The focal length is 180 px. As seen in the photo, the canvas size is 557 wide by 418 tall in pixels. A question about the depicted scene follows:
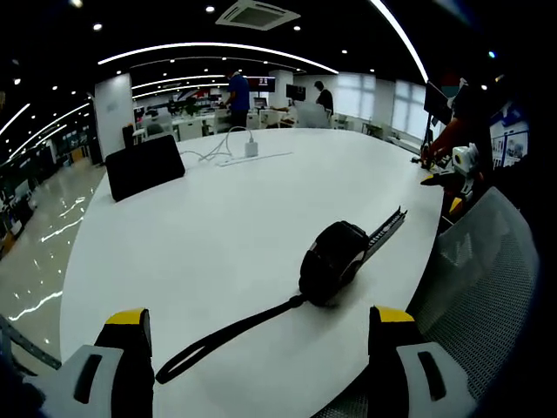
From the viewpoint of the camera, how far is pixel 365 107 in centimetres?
423.3

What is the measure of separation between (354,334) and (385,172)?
63.9 centimetres

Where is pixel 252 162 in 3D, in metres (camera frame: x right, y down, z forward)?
(-0.052, -0.182, 0.570)

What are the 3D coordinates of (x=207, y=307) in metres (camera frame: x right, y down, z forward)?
(-0.071, 0.102, 0.189)

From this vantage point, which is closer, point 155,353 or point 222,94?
point 155,353

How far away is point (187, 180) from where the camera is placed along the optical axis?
45.7 cm

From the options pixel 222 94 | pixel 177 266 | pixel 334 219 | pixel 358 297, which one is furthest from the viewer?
pixel 222 94

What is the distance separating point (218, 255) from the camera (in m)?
0.256

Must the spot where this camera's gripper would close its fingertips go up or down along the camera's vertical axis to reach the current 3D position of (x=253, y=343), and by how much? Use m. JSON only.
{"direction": "down", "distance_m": 0.068}

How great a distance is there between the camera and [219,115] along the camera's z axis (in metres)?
2.547

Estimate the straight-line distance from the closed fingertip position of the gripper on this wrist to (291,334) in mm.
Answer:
84

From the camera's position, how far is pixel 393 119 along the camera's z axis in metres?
3.715

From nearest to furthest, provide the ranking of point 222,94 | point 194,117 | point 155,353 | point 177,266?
1. point 155,353
2. point 177,266
3. point 194,117
4. point 222,94

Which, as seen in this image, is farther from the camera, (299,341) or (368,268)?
(368,268)

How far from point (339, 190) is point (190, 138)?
2.846 metres

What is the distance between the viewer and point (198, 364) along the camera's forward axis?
13.3 centimetres

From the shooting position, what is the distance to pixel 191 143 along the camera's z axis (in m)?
0.822

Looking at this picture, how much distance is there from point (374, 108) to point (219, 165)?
5624 mm

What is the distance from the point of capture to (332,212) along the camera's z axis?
1.159 feet

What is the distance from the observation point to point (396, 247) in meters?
0.274

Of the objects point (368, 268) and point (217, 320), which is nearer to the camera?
point (217, 320)

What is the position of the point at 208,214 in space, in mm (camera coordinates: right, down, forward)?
(-113, -9, 335)

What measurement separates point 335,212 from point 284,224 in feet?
0.375

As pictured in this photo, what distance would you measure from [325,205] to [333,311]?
0.236 metres

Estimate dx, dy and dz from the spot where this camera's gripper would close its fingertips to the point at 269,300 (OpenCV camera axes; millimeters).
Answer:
(-3, 36, 88)

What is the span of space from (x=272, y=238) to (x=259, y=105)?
3556mm

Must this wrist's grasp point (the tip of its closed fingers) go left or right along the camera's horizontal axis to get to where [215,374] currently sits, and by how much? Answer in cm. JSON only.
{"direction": "left", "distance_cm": 5.5}
